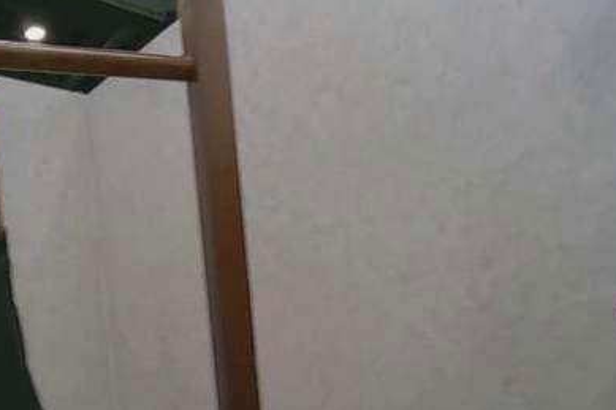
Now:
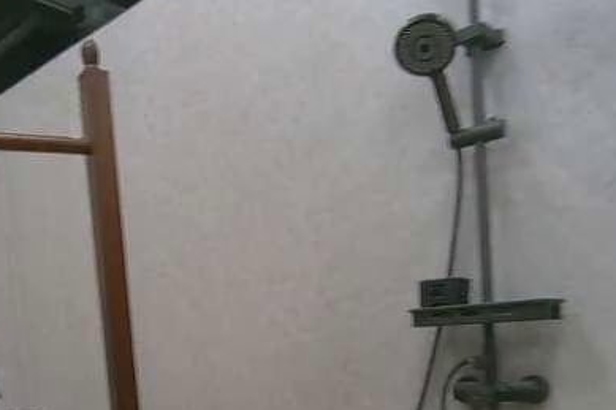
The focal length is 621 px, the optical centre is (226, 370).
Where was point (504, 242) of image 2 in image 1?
out of view
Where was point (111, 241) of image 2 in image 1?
[226, 204]
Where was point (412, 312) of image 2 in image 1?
out of view
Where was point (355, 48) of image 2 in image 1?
out of view
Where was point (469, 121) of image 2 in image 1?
out of view
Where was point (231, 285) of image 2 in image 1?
[353, 286]
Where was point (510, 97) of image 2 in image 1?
out of view
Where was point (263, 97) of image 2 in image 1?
[395, 54]
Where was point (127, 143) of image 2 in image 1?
hidden
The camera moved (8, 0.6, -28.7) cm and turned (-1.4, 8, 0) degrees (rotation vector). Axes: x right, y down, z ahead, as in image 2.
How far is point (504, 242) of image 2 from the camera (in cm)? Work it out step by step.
Match in image 1: out of view, so can't triangulate
Depth by eye: about 127.0 cm
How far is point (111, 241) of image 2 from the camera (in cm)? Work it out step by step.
Match in image 1: (226, 204)
Lens distortion: small
With the camera's turn undone = (226, 204) rotated by (1.4, -8, 0) degrees = (138, 186)
Shift in y = 186 - 241 = -55 px
Pixels from centre = 186 - 370 = -184 px
Depth = (focal length * move down - pixels from centre * move ahead) / shift = (621 * 0.6 - (-184) * (-28.7)) / (-55) = (372.6 - 5280.8) / (-55) = -4908.2 / (-55) = 89.2 cm
